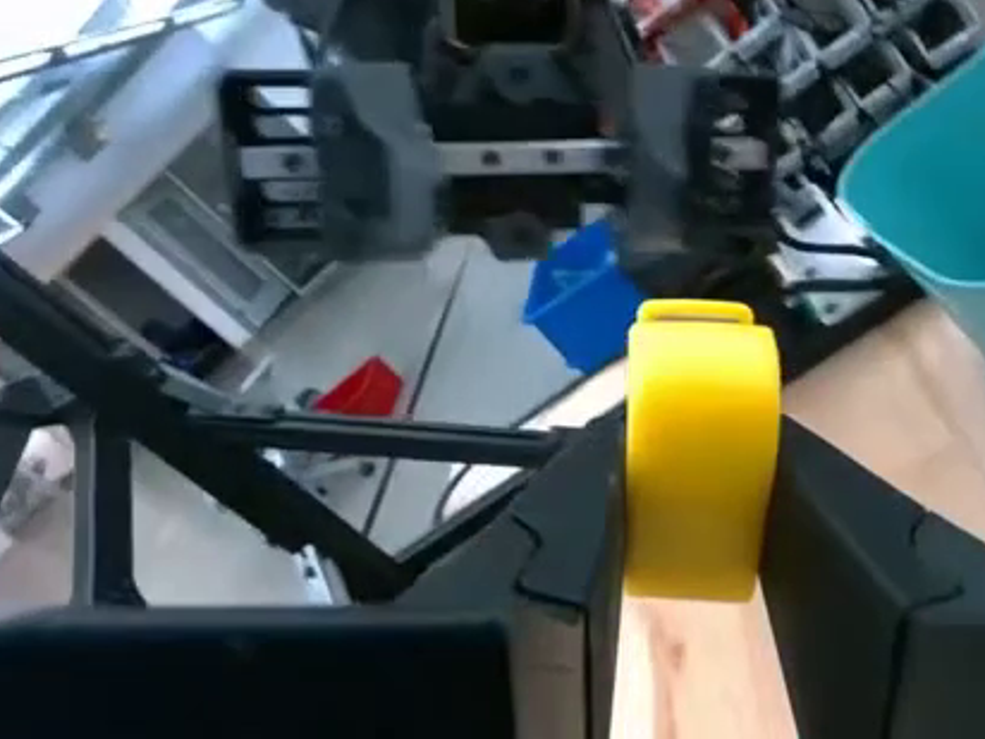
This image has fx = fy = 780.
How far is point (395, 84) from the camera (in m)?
0.227
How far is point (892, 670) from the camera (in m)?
0.061
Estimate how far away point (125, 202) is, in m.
4.433
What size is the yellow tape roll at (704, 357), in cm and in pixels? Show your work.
Actual size ≈ 3.9 cm
Opposite edges: (702, 302), (702, 599)
Size in the image = 599 - 302 = 297 px
